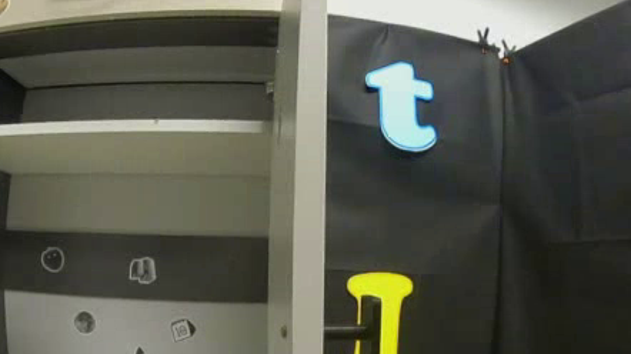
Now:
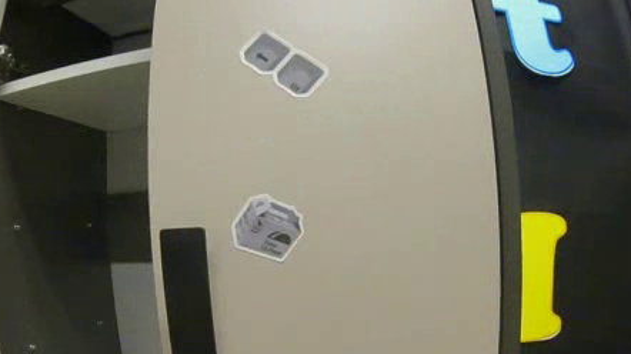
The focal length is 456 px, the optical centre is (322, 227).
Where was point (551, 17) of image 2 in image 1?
[423, 95]
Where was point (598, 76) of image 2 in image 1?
[459, 151]
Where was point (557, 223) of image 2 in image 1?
[403, 282]
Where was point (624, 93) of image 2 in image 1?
[483, 167]
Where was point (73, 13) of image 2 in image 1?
out of view
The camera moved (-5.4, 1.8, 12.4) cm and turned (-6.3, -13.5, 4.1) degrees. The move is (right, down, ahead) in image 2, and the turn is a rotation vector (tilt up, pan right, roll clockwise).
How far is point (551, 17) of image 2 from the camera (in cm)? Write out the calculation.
Same point in image 1: (423, 95)
Lens distortion: too large to triangulate
Depth by eye: about 88.0 cm
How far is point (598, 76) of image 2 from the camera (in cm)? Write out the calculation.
Same point in image 1: (459, 151)
Lens distortion: too large to triangulate
Depth by eye: about 87.5 cm
